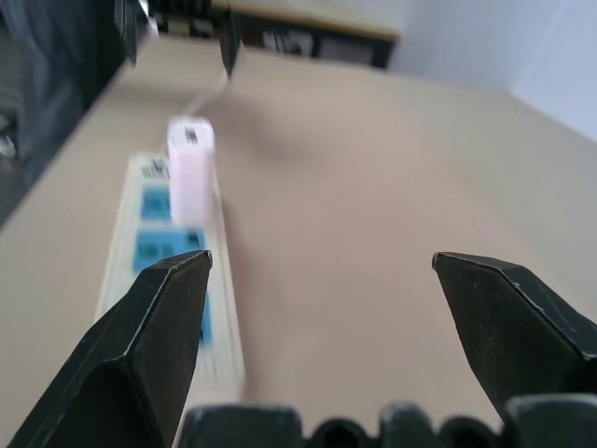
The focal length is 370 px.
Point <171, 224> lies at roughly 24 cm from the camera.
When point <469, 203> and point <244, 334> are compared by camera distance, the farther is point <469, 203>.
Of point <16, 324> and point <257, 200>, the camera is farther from point <257, 200>.
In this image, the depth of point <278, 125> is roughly 45 cm.
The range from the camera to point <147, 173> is 30 cm.
